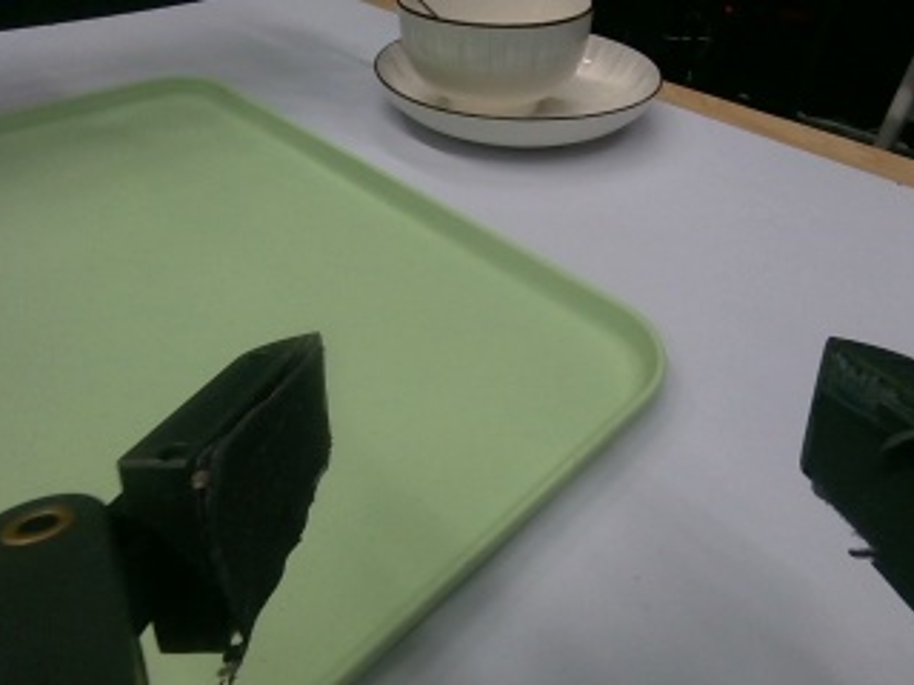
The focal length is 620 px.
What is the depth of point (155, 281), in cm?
26.1
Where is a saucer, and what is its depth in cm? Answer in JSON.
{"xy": [612, 87], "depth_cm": 39.6}
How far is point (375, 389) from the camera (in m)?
0.22
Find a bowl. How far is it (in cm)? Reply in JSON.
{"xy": [495, 49], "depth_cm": 32.6}
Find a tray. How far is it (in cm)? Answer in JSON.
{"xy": [147, 232], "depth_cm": 28.7}
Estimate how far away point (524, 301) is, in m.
0.26
